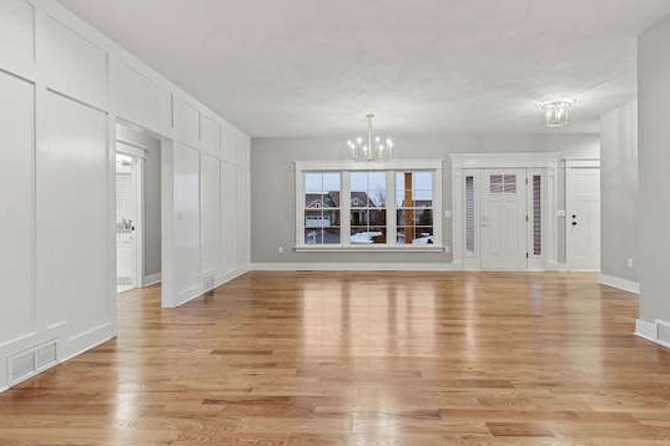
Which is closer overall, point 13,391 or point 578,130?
point 13,391

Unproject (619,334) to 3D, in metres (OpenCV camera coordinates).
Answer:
(2.49, 0.97, 3.46)

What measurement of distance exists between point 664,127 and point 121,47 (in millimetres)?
4625

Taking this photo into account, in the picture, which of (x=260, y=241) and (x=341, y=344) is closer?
(x=341, y=344)

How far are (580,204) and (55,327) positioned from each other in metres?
7.95

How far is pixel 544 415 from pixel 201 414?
1.78m

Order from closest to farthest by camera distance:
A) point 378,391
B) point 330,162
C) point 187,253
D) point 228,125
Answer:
point 378,391 → point 187,253 → point 228,125 → point 330,162

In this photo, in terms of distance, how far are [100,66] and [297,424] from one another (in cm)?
317

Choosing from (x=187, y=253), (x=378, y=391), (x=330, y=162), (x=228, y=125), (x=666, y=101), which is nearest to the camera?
(x=378, y=391)

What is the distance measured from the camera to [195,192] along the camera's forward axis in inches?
208

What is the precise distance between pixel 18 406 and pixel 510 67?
4783 millimetres

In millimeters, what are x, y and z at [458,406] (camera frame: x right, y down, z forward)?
(669, 993, 2172)

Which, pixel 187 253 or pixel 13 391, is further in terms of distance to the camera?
pixel 187 253

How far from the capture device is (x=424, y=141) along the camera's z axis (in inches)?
302

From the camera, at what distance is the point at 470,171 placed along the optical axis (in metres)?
7.61

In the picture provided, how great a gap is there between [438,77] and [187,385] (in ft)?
12.6

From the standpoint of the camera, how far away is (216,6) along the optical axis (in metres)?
2.94

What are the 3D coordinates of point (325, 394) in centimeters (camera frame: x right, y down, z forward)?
(-6, 100, 236)

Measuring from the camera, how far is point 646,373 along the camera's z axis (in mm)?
2600

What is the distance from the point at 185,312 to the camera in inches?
178

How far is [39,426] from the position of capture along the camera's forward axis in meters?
2.04

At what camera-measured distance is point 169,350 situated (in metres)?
3.21

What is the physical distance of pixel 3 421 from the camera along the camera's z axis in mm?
2087
